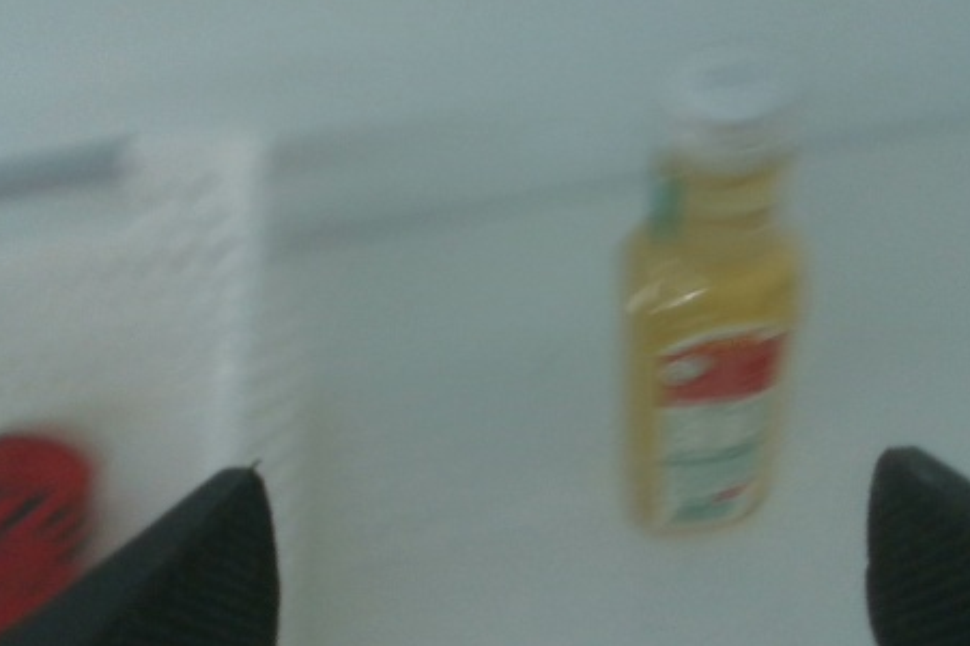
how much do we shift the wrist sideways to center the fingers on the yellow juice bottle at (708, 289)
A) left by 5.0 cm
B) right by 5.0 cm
B) right by 5.0 cm
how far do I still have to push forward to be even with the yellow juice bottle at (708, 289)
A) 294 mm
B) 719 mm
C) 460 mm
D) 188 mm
D) 188 mm
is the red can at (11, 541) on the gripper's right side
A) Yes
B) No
B) No
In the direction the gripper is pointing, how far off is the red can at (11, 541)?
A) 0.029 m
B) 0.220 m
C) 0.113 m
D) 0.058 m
B) 0.220 m
